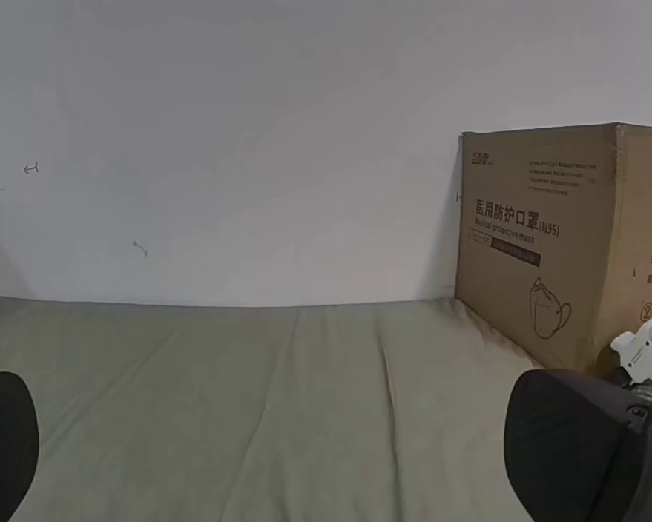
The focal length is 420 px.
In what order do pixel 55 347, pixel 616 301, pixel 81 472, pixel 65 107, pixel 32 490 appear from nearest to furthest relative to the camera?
pixel 32 490, pixel 81 472, pixel 616 301, pixel 55 347, pixel 65 107

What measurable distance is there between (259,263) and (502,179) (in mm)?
685

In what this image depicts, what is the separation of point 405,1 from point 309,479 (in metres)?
1.17

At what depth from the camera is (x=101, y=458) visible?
0.51 meters

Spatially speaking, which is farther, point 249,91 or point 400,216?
point 400,216

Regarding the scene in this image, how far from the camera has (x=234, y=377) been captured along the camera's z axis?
784 millimetres

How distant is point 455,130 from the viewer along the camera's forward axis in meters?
1.16

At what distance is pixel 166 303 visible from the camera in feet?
3.77

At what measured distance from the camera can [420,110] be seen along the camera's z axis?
1.13 m

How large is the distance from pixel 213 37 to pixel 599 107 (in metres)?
1.28

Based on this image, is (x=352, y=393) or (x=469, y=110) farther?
(x=469, y=110)

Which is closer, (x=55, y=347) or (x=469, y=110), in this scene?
(x=55, y=347)

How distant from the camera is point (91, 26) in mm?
914

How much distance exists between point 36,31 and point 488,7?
1371 millimetres

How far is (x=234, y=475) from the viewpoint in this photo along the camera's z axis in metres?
0.53

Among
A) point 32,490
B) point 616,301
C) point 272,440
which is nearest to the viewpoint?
point 32,490

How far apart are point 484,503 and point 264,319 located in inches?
28.54

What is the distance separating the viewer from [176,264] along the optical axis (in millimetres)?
1124

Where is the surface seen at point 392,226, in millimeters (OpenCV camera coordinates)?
(190, -95, 1203)

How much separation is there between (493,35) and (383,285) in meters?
0.83

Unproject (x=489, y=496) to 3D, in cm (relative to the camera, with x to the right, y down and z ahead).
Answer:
(22.0, 31.8, 49.1)

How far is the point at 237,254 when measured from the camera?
114.6 centimetres

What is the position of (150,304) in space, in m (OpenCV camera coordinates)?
(-0.495, 0.137, 1.135)
